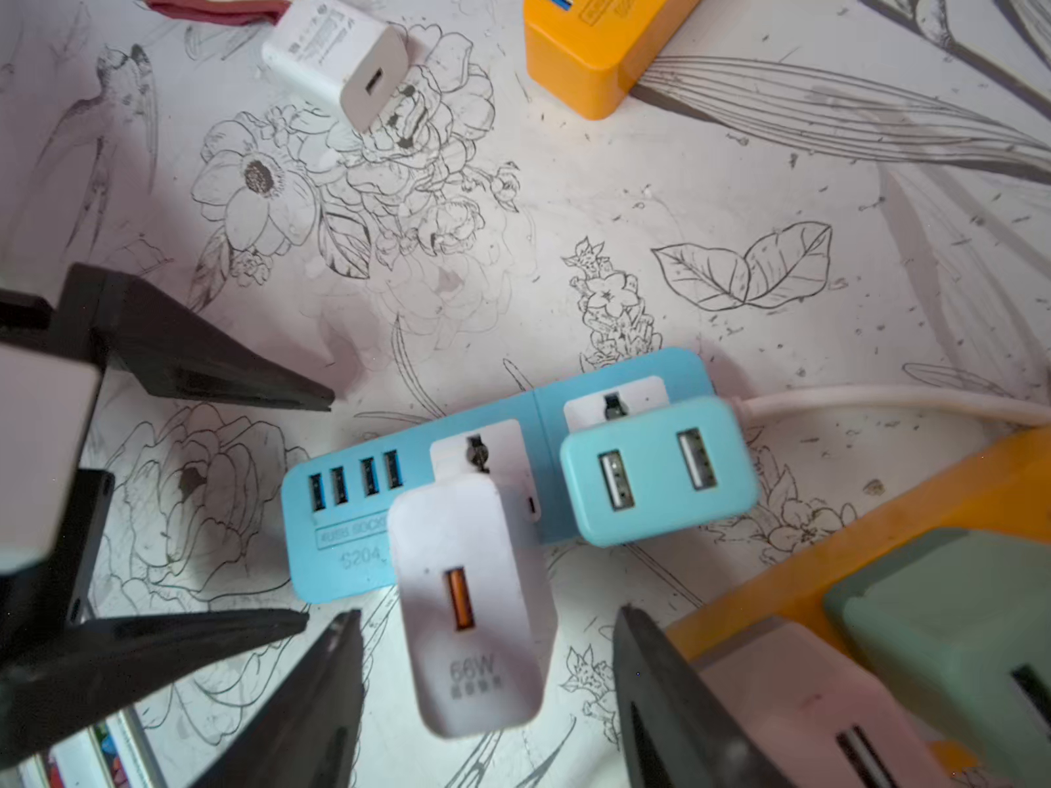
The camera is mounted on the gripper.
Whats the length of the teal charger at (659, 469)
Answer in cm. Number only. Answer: 4.0
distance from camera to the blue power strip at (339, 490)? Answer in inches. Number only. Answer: 6.0
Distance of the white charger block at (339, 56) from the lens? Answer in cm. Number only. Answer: 21.3
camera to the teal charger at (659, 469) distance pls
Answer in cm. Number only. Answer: 9.9
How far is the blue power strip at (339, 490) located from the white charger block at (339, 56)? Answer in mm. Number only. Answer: 193
